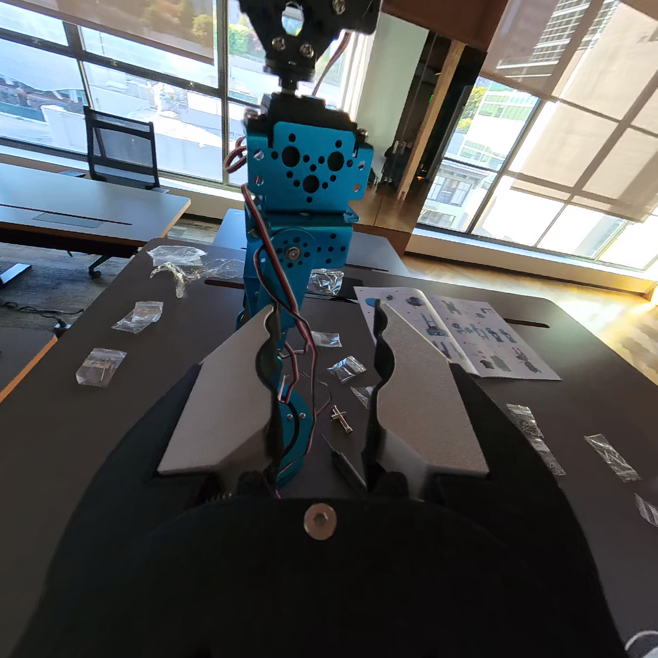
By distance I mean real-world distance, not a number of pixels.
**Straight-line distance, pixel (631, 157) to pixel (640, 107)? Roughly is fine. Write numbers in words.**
Fifty-nine centimetres

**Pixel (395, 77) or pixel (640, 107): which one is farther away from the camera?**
Pixel (640, 107)

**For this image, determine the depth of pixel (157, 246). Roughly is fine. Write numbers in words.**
Sixty-four centimetres

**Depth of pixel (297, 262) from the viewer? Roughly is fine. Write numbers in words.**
Fourteen centimetres

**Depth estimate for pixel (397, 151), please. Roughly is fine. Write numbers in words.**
Two hundred sixty-seven centimetres

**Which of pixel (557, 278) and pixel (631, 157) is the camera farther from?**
Pixel (557, 278)

